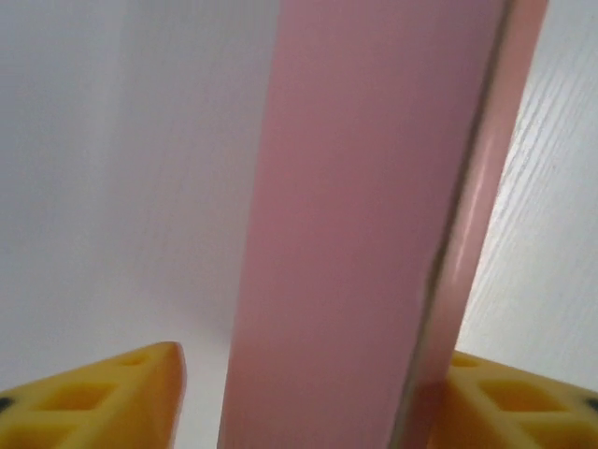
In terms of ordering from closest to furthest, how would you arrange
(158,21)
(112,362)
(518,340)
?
1. (112,362)
2. (158,21)
3. (518,340)

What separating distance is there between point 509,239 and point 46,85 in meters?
0.22

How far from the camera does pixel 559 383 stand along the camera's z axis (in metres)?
0.07

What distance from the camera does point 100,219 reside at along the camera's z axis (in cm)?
16.8

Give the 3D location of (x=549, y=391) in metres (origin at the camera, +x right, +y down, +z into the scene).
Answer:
(0.047, 0.031, 0.067)

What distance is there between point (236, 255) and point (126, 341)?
0.07 meters

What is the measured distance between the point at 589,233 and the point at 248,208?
0.512 ft

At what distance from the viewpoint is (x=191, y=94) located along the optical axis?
0.523 feet

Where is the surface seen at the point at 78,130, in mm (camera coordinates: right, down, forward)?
(-97, -42, 162)

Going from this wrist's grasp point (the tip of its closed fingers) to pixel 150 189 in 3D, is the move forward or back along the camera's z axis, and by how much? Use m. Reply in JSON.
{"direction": "forward", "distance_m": 0.073}

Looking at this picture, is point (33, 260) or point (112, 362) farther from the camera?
point (33, 260)

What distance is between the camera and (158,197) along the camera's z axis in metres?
0.17

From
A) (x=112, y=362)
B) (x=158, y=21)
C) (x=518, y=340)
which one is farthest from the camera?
(x=518, y=340)

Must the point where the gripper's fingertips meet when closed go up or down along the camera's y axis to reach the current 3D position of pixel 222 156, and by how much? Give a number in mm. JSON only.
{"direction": "up", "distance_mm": 65}

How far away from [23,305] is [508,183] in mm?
234

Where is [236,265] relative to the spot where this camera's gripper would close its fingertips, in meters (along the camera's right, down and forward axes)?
(-0.030, -0.016, 0.078)

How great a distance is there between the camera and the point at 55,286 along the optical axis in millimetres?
174

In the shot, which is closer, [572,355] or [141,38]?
[141,38]

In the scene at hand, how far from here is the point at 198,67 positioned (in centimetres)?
15.8

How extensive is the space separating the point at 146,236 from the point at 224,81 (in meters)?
0.08

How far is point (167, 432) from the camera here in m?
0.09

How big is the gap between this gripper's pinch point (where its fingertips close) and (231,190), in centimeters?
9.4

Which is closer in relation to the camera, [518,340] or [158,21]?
[158,21]

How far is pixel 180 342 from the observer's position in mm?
178

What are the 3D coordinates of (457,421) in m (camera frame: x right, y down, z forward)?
(0.030, 0.037, 0.068)

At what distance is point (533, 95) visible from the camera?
15.6cm
